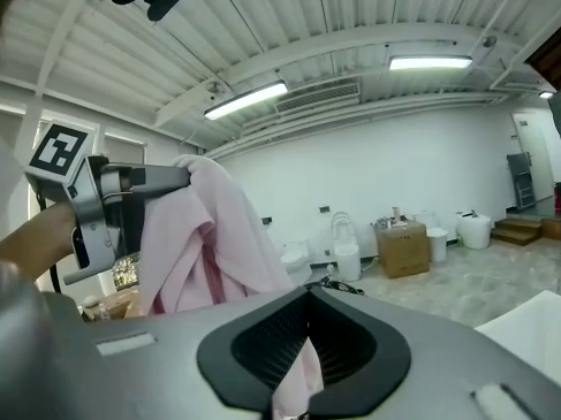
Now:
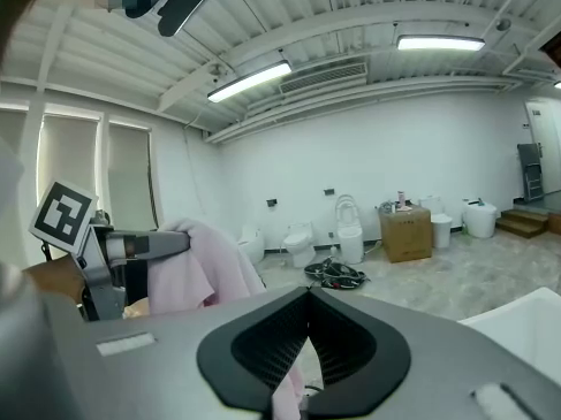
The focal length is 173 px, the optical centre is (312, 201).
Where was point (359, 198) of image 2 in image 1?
[355, 215]
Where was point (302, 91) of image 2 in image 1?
[297, 110]
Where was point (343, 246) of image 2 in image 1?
[340, 264]
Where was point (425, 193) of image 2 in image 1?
[419, 208]
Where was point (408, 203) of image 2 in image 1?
[403, 218]
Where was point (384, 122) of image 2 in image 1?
[376, 140]
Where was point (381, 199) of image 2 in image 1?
[377, 216]
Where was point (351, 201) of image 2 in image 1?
[347, 218]
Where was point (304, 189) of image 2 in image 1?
[300, 207]
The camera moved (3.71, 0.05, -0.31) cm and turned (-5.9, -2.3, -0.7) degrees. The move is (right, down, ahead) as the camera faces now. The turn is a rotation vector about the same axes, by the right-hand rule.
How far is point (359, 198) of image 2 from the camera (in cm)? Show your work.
Same point in image 1: (355, 215)
Lens distortion: small
With the camera's turn undone = (355, 215) rotated by (5.9, 2.3, 0.7) degrees = (362, 198)
Disparity in x = 362 - 359 = 3 px, too small to triangulate
Depth by eye ~ 288.6 cm
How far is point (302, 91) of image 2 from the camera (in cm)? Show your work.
Same point in image 1: (297, 110)
Lens distortion: too large to triangulate
Depth by eye ~ 236.8 cm
